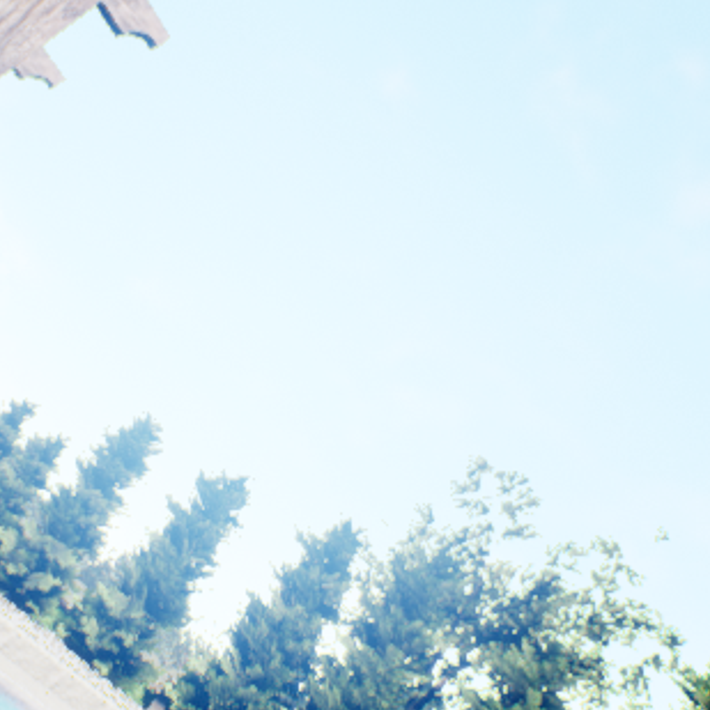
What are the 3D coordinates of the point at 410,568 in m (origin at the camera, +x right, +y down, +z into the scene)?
(1.81, 8.19, 29.23)

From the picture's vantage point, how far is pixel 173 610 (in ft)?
109

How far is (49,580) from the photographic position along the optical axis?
36.9 m

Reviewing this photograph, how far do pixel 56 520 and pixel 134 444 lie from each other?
601 cm

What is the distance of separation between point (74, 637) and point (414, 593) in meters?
14.7

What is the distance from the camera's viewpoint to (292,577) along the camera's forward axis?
31.2 meters

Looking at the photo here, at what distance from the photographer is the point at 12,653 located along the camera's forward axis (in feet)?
71.1

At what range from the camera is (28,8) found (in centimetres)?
131

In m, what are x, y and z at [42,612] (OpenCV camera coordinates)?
(-16.80, 13.61, 37.38)

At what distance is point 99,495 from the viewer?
40.0 meters

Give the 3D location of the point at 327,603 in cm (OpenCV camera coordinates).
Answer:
(-148, 1048, 3170)

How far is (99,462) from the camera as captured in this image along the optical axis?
133 ft

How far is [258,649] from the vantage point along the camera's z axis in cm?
2917

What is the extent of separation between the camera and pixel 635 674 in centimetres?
4295
